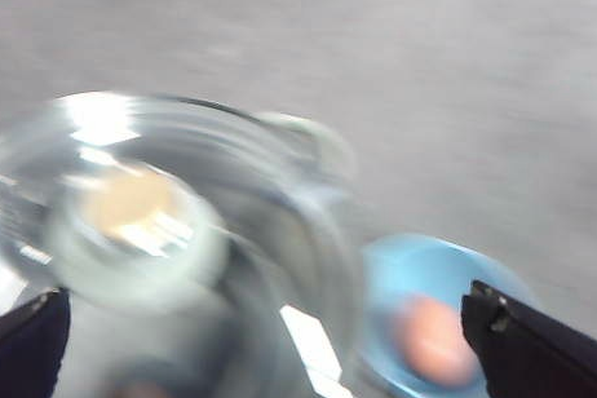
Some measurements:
> Is the egg at <428, 337> inside 210 mm of the manipulator's finger tips? (Y/N)
N
> How much space is there between your fingertips and the blue bowl at <407, 266>, in millimetres? Leave out the unit.
311
